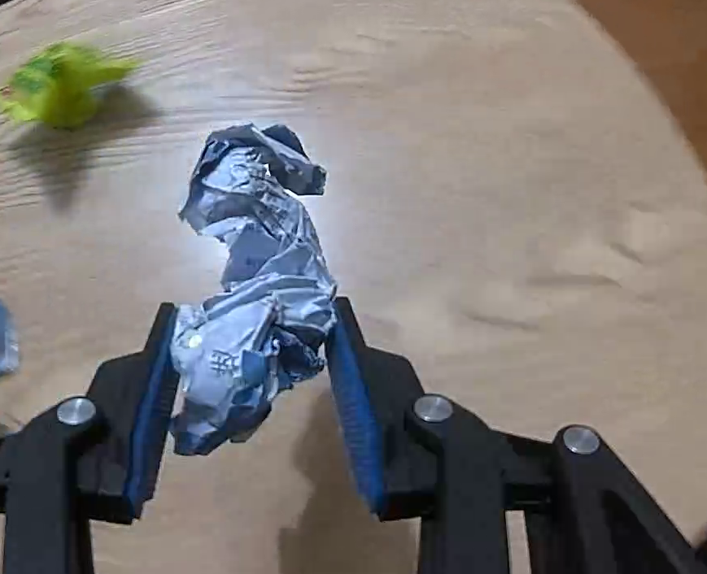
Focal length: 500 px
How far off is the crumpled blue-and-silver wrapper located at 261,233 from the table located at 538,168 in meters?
0.174 m
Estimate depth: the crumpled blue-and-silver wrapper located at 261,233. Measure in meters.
0.122 m
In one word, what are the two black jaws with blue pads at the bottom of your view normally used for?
Gripping
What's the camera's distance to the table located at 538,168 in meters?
0.240 m
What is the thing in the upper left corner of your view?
It looks like a crumpled, bright yellow-green wrapper.
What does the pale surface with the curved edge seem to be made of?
It seems to be made of wood, or something with a wood-grain finish.
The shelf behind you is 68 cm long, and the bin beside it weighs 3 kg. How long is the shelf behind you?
68 cm
